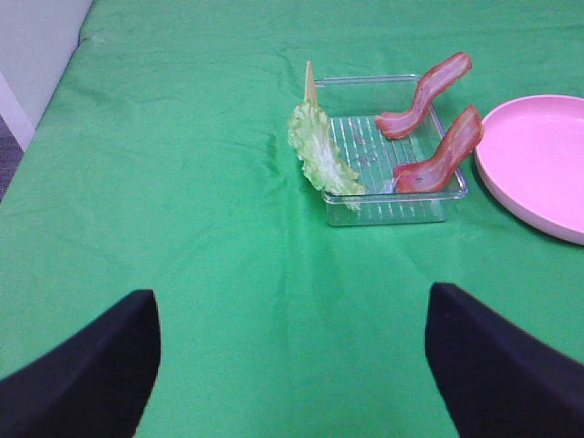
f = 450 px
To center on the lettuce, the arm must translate right.
